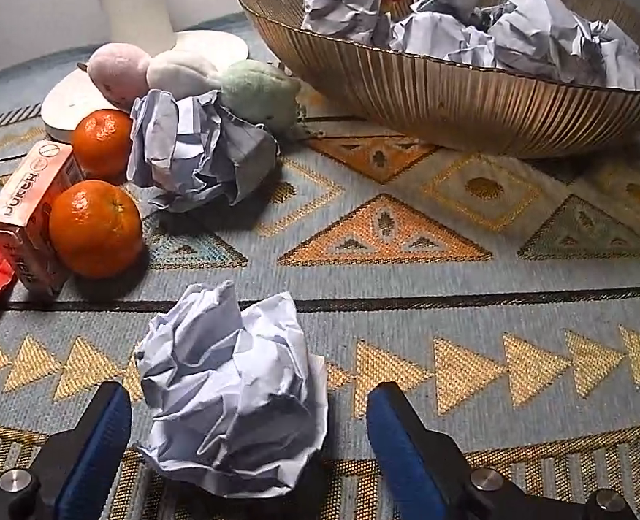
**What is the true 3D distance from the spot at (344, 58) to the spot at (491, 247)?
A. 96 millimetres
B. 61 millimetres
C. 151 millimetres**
A

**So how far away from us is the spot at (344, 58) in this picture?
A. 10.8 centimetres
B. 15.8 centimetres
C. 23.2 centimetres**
B

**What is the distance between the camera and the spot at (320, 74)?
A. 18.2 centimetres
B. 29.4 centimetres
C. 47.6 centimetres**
A

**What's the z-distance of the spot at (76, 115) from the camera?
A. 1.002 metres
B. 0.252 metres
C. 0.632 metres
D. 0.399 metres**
B

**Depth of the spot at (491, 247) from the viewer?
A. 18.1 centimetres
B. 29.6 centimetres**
A

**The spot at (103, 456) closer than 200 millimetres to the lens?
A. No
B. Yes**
B

